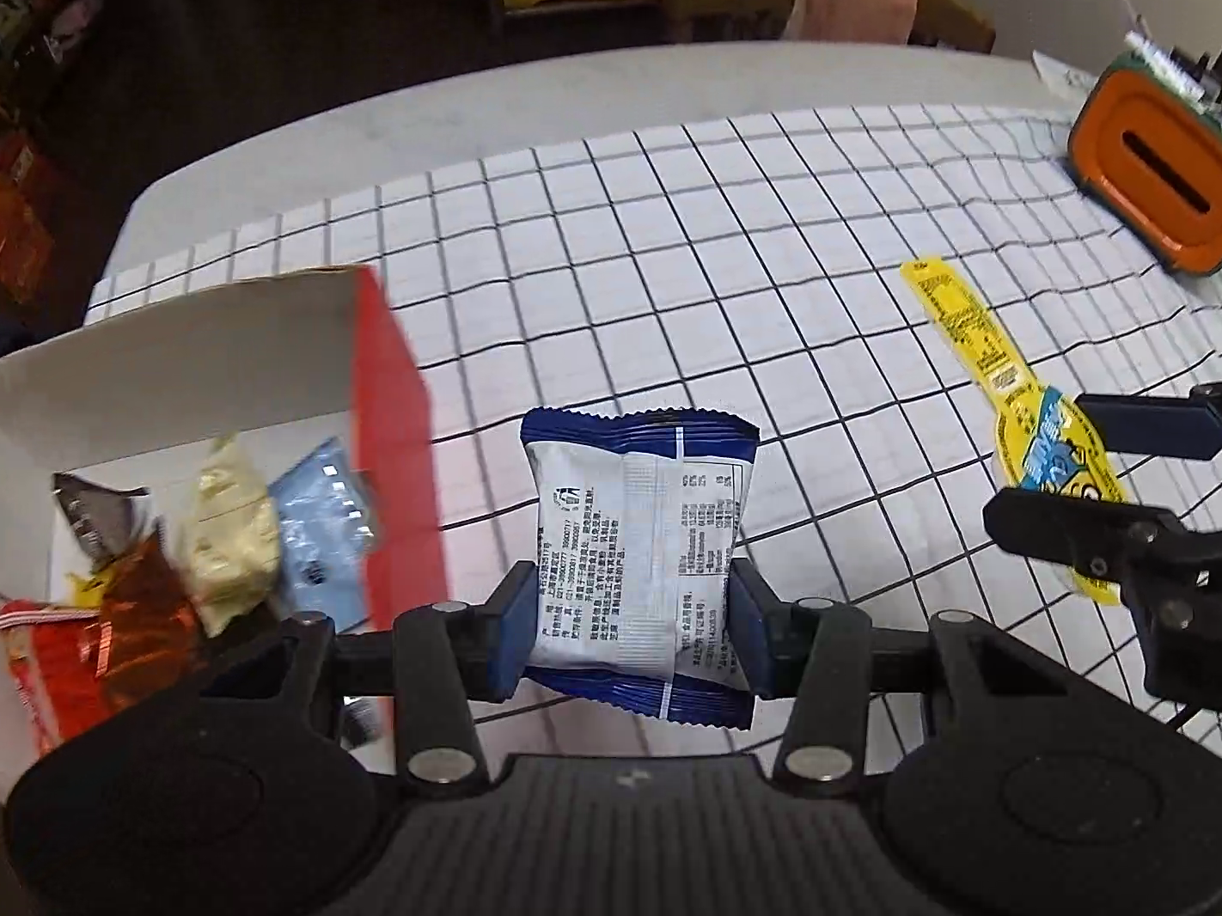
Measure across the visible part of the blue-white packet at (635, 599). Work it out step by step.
Physical span ≈ 7.9 cm
Edges: (633, 711), (640, 413)
Span in the image = √((640 − 633)² + (711 − 413)²) = 298 px
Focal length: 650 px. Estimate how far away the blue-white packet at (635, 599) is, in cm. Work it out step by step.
Depth = focal length × physical span ÷ span in the image = 650 × 7.9 ÷ 298 = 17.2 cm
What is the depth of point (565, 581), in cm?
15.8
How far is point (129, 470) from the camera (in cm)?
29.3
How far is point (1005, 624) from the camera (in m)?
0.278
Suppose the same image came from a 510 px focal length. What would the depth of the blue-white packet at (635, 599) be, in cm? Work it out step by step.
Depth = focal length × physical span ÷ span in the image = 510 × 7.9 ÷ 298 = 13.5 cm
